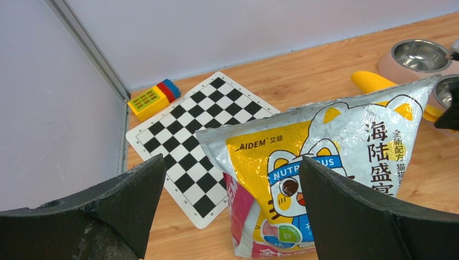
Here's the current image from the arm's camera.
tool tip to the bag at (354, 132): 213 mm
